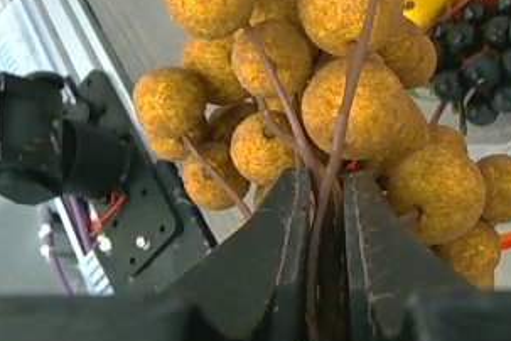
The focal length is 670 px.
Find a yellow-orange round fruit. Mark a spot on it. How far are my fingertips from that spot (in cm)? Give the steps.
Where the fingertips would meet: at (326, 183), depth ≈ 14.9 cm
Yellow-orange round fruit: at (167, 95), depth ≈ 17.2 cm
Ahead = object depth - fingertip depth = 17.2 - 14.9 = 2.3 cm
Right of the fingertips ≈ -4.2 cm
Down from the fingertips ≈ -2.0 cm
Distance = √(ahead² + right² + down²) = √(2.3² + (-4.2)² + (-2.0)²) = 5.2 cm
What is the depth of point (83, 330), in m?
0.034
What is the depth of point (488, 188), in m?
0.189
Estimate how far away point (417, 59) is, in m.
0.192
